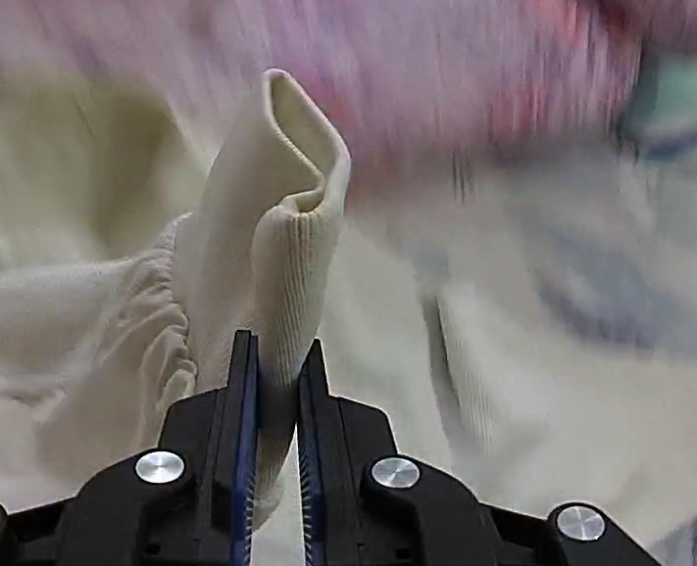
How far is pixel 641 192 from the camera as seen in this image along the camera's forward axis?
22.04 inches

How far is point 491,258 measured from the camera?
40.6cm

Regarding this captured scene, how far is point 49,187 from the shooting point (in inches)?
10.94

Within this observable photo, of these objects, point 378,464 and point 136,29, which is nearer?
point 378,464

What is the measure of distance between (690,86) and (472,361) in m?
0.556

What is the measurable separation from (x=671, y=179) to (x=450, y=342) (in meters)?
0.424

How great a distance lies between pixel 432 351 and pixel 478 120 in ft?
0.458

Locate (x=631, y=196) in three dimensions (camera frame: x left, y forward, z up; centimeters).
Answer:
(-28.2, 54.5, 7.7)

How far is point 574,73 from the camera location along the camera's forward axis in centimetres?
38.2

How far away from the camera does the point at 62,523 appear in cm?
6.6

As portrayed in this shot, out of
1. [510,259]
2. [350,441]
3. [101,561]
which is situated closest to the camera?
[101,561]

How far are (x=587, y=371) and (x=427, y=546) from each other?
1.200ft

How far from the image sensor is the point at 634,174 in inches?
22.37

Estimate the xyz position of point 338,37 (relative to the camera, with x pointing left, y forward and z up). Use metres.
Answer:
(0.004, 0.322, 0.139)

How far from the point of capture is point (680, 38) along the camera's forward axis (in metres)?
0.488

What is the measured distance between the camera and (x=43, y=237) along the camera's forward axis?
268 millimetres

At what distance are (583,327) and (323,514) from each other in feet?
1.250

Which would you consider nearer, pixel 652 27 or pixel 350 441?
pixel 350 441

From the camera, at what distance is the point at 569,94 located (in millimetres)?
384

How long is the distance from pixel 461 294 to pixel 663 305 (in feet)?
0.766

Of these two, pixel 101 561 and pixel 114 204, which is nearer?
pixel 101 561

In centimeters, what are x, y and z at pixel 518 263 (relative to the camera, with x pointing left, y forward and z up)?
(-12.0, 41.6, 1.1)

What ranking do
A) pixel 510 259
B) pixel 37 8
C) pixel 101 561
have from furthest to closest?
pixel 510 259, pixel 37 8, pixel 101 561
